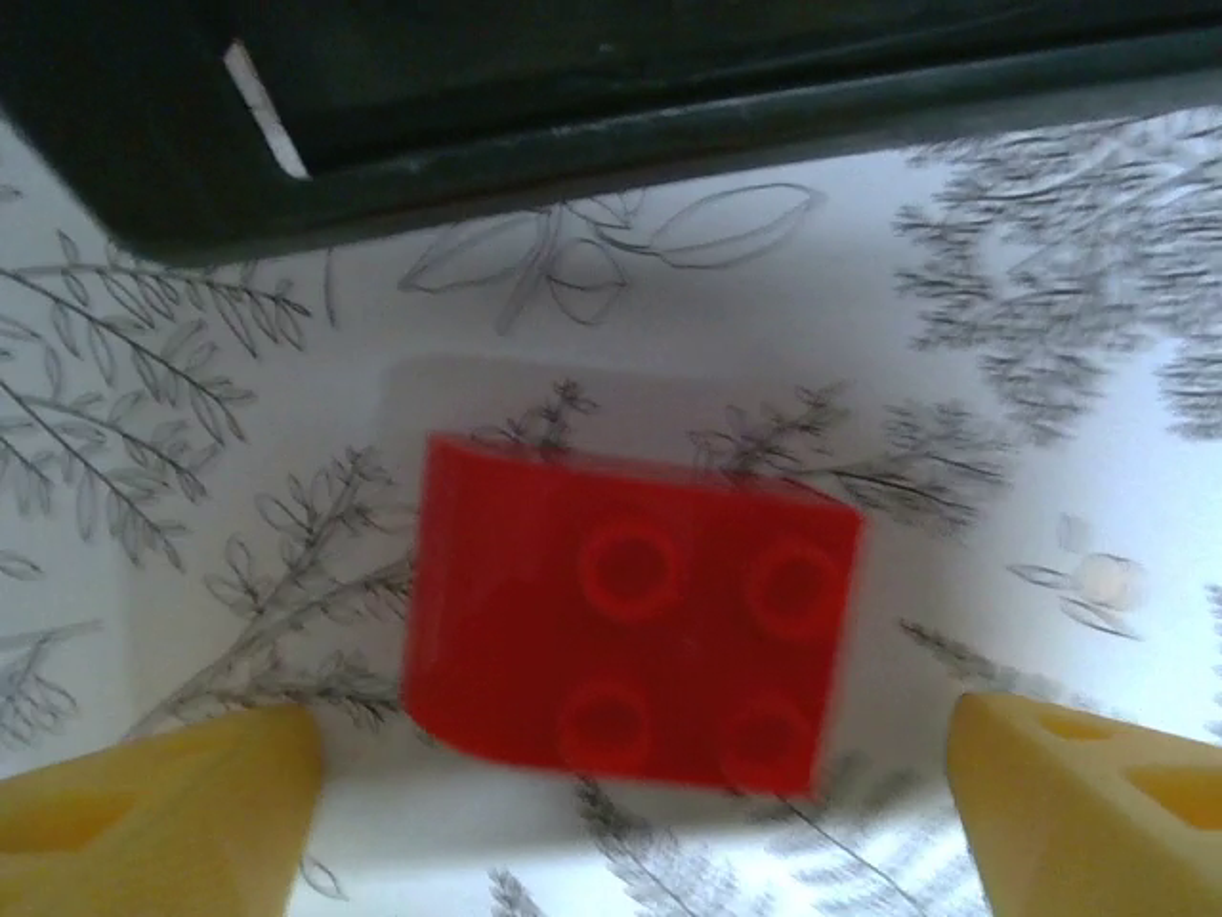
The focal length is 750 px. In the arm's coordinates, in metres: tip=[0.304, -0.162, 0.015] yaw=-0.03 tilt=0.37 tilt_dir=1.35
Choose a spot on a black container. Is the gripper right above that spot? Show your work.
Black container: at (669, 98)
Spot straight below the gripper: (631, 732)
Error right in the image ≈ 0.001 m
Error up in the image ≈ 0.064 m
Image right, in the arm's axes = (cos(yaw), sin(yaw)) = (cos(-0.03), sin(-0.03)) = (1.000, -0.030)
Image up, in the arm's axes = (-sin(yaw), cos(yaw)) = (0.030, 1.000)
Move = error right × image right + error up × image up = 0.001 × (1.000, -0.030) + 0.064 × (0.030, 1.000) = (0.003, 0.064) m
Target = tip + move = (0.304, -0.162) + (0.003, 0.064) = (0.307, -0.098) m
Length of the move = √(0.003² + 0.064²) = 0.064 m
Lined up (within 0.02 m)? 0.064 ≥ 0.02, so no
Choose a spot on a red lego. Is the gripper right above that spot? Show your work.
Red lego: at (631, 640)
Spot straight below the gripper: (631, 732)
Error right in the image ≈ -0.002 m
Error up in the image ≈ 0.018 m
Image right, in the arm's axes = (cos(yaw), sin(yaw)) = (cos(-0.03), sin(-0.03)) = (1.000, -0.030)
Image up, in the arm's axes = (-sin(yaw), cos(yaw)) = (0.030, 1.000)
Move = error right × image right + error up × image up = -0.002 × (1.000, -0.030) + 0.018 × (0.030, 1.000) = (-0.001, 0.018) m
Target = tip + move = (0.304, -0.162) + (-0.001, 0.018) = (0.303, -0.144) m
Length of the move = √((-0.001)² + 0.018²) = 0.018 m
Lined up (within 0.02 m)? 0.018 < 0.02, so yes
